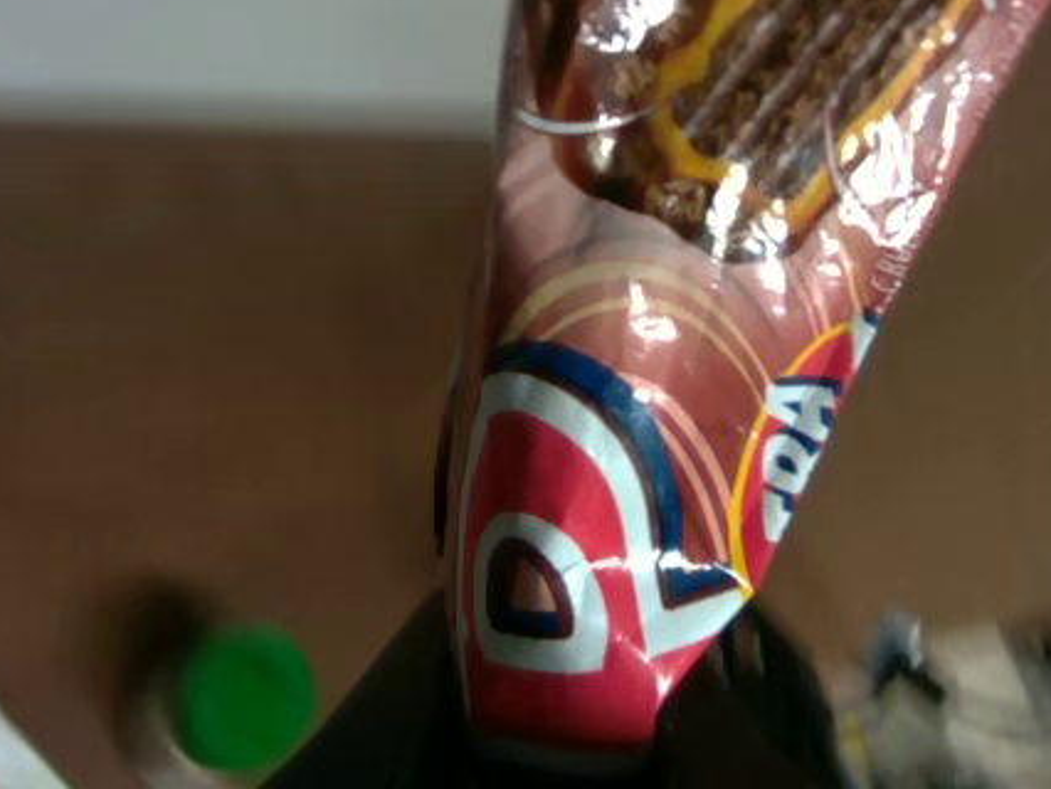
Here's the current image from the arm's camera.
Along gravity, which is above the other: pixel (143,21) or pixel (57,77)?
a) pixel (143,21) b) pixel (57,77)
a
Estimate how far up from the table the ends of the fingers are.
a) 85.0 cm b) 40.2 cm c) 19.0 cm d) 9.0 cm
b
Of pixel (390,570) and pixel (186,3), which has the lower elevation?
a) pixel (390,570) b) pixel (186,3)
a
